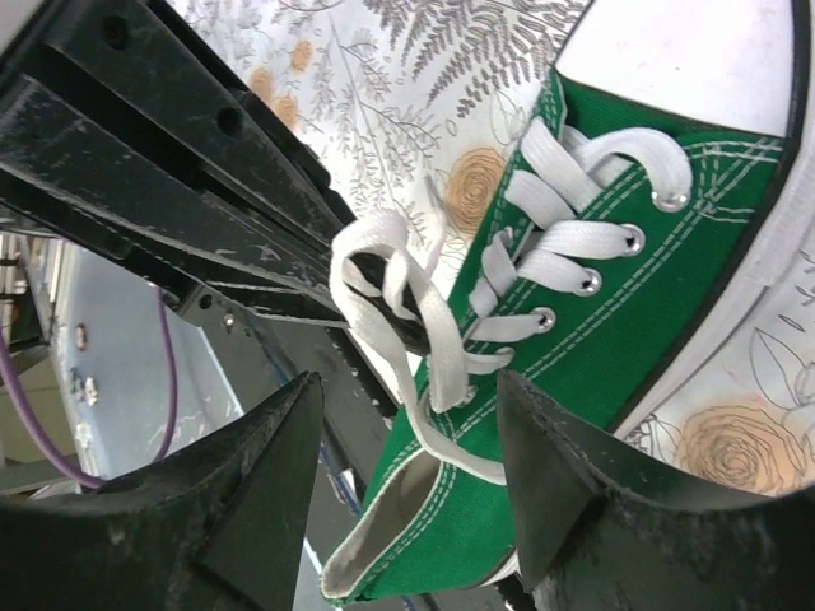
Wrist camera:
Gripper aimed at the small green canvas sneaker, within 40 mm? True or false?
Answer: false
How deep is the small green canvas sneaker relative to the fingertips, in the gripper's pointing direction, in millimeters? Roughly is fine. Leave out the unit.
Answer: 40
